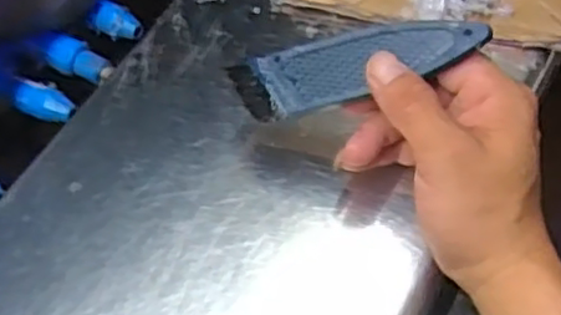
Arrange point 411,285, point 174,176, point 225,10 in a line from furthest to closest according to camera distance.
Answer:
point 225,10
point 174,176
point 411,285

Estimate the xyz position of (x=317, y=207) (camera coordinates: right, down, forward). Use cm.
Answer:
(2.0, 2.7, 41.9)

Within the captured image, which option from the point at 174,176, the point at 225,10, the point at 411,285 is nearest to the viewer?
the point at 411,285

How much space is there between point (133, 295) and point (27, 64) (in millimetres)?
204

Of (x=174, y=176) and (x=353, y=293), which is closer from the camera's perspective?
(x=353, y=293)

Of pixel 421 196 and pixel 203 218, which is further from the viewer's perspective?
pixel 203 218

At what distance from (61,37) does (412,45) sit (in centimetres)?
26.3

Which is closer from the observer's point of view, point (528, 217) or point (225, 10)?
point (528, 217)

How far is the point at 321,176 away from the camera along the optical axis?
43.3cm

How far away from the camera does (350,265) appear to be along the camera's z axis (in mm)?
399

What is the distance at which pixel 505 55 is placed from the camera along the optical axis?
0.456m

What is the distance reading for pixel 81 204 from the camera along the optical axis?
433 millimetres

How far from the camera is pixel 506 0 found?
1.530 feet

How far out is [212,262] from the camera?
0.408 meters

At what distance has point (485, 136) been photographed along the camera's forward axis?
1.125ft

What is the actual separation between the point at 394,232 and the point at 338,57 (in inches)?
3.81

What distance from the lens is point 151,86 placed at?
1.530 feet

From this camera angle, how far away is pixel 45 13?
50.4 cm

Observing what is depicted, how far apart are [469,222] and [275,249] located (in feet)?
0.362

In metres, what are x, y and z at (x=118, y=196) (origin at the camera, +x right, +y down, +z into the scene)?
(-0.087, 0.021, 0.433)

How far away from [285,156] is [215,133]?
4.2cm

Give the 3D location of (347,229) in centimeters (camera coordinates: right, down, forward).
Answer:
(3.6, 3.8, 40.9)

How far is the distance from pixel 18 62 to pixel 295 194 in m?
0.223
